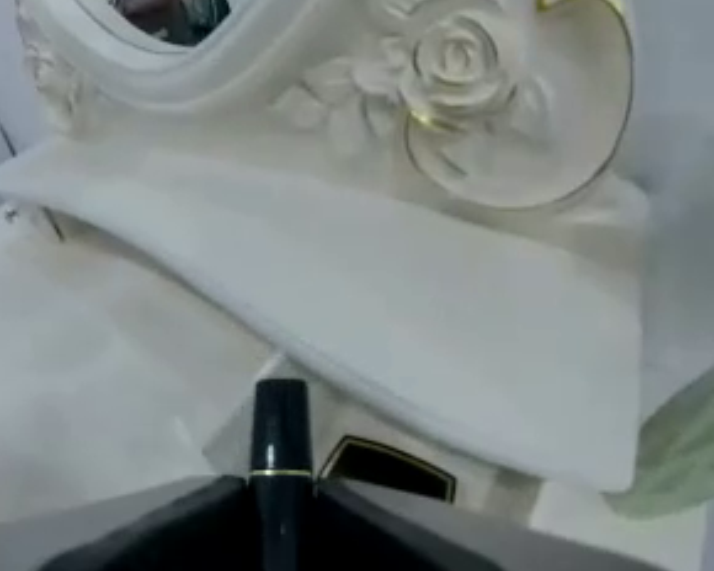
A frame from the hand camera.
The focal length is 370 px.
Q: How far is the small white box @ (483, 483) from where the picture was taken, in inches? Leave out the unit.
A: 7.5
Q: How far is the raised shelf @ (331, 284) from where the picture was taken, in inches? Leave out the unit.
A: 7.8
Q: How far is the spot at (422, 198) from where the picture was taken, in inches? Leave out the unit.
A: 9.7
